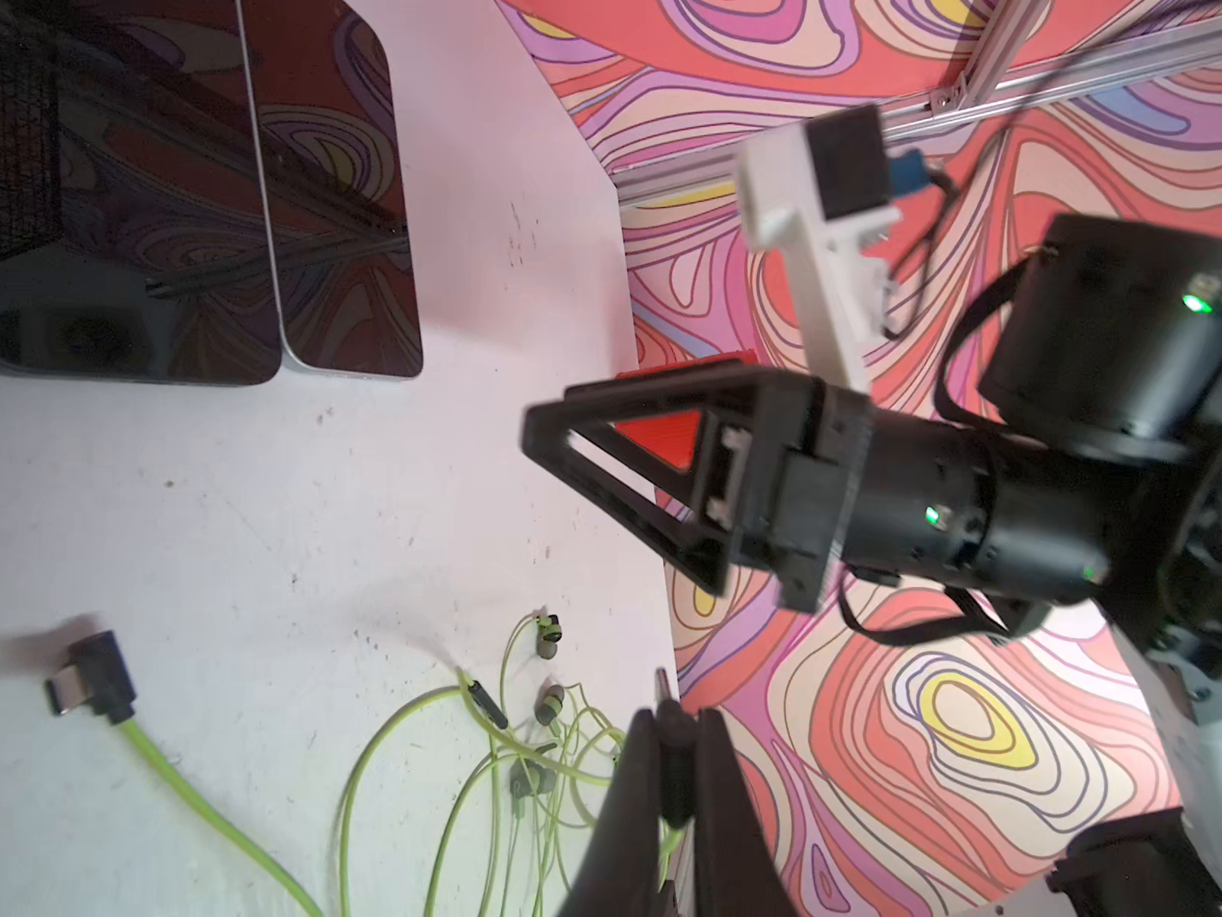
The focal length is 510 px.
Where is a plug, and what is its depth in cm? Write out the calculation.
Position in the image: (95, 682)
Edge pixels: (72, 643), (98, 714)
Apparent size = √((98 - 72)² + (714 - 643)²) = 76 px
Real size ≈ 1.6 cm
Distance from the camera = focal length × real size / apparent size = 510 × 1.6 / 76 = 10.7 cm
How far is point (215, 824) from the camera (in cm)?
13.8
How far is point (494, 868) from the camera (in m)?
0.254
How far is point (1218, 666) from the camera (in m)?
0.168
